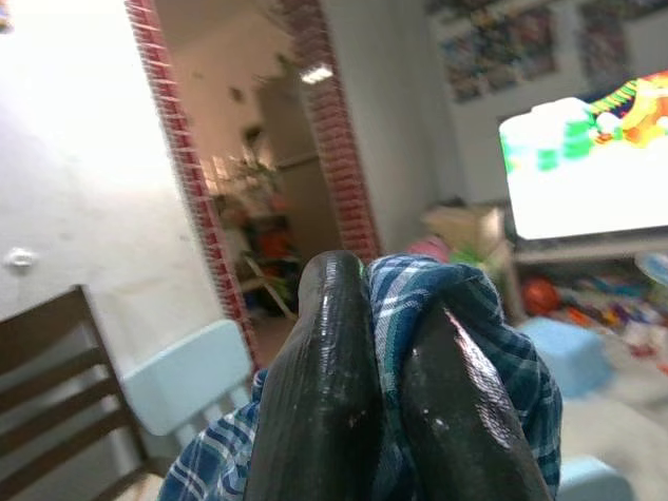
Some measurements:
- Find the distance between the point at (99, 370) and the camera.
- 97.9 centimetres
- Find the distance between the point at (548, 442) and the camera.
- 9.4 centimetres
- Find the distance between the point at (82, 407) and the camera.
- 93.3 centimetres
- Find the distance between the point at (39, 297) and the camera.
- 94.6 centimetres
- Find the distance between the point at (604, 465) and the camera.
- 44.2 centimetres
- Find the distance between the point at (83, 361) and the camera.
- 95.4 centimetres
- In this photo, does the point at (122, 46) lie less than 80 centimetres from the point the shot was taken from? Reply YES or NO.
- NO
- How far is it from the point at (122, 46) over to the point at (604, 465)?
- 133.1 centimetres
